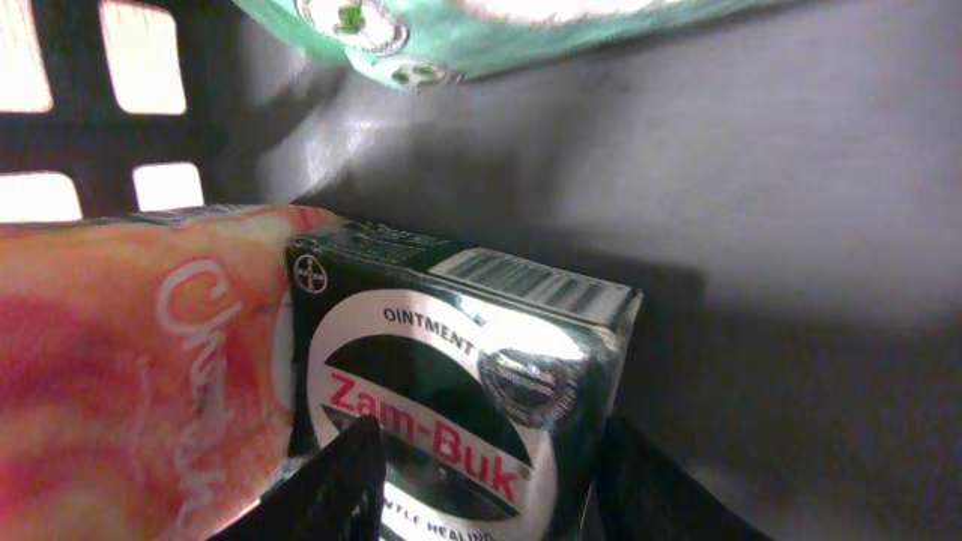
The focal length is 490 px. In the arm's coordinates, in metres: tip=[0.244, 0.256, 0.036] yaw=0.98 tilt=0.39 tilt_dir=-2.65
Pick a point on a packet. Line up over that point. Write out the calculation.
Packet: pixel (462, 340)
Going straight down, the gripper lands at: (480, 444)
Error right in the picture ≈ 0.000 m
Error up in the picture ≈ 0.025 m
Picture right, in the arm's axes = (cos(yaw), sin(yaw)) = (cos(0.98), sin(0.98)) = (0.557, 0.830)
Picture up, in the arm's axes = (-sin(yaw), cos(yaw)) = (-0.830, 0.557)
Move = error right · picture right + error up · picture up = 0.000 · (0.557, 0.830) + 0.025 · (-0.830, 0.557) = (-0.021, 0.014) m
Target = tip + move = (0.244, 0.256) + (-0.021, 0.014) = (0.223, 0.270) m
Length of the move = √((-0.021)² + 0.014²) = 0.025 m
Lined up already (within 0.02 m)? 0.025 ≥ 0.02, so no
